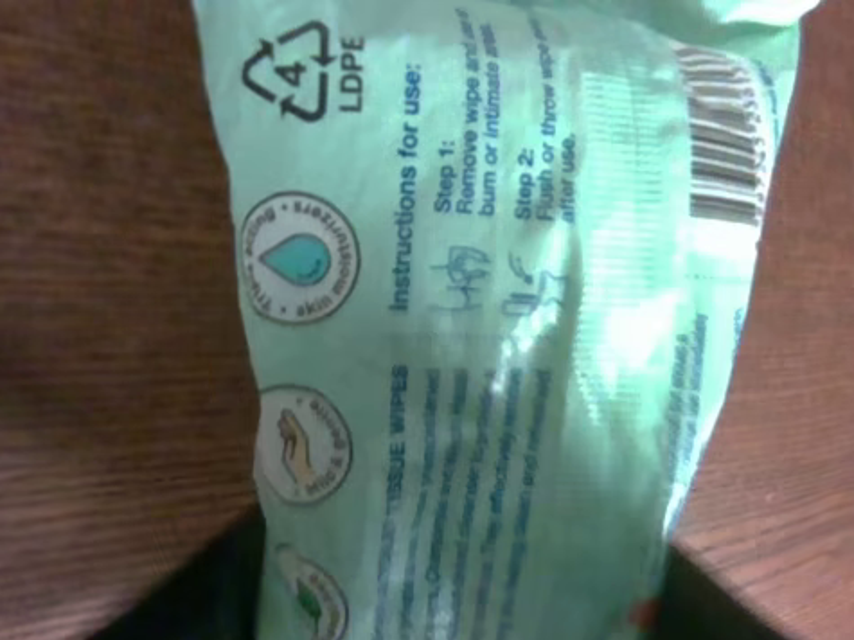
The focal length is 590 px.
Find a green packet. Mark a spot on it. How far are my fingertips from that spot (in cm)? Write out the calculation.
Where the fingertips would meet: at (432, 536), depth ≈ 9.5 cm
Green packet: at (500, 159), depth ≈ 6.4 cm
Forward = object depth − fingertip depth = 6.4 − 9.5 = -3.1 cm
Right of the fingertips ≈ 0.8 cm
Down from the fingertips ≈ -5.3 cm
Straight-line distance = √(forward² + right² + down²) = √((-3.1)² + 0.8² + (-5.3)²) = 6.2 cm
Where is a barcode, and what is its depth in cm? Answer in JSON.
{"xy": [729, 128], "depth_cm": 7.2}
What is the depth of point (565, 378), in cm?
6.6
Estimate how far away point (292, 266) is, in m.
0.063
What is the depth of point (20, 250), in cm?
7.1
